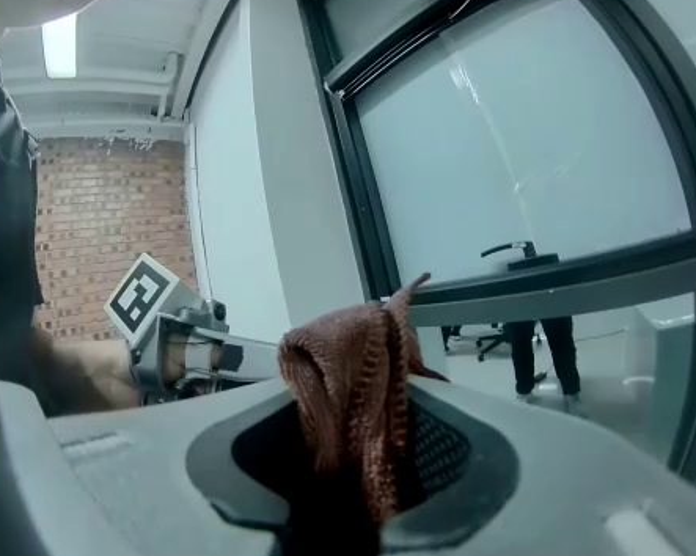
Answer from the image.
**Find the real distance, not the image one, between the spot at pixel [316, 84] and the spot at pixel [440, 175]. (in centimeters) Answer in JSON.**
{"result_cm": 64}

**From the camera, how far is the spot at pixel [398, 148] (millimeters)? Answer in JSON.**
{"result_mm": 689}

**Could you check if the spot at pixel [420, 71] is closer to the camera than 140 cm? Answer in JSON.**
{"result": true}

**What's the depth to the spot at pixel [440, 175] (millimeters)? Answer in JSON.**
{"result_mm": 614}

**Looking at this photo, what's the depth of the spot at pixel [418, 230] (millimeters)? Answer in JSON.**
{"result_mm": 697}

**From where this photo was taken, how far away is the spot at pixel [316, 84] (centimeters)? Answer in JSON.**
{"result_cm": 76}

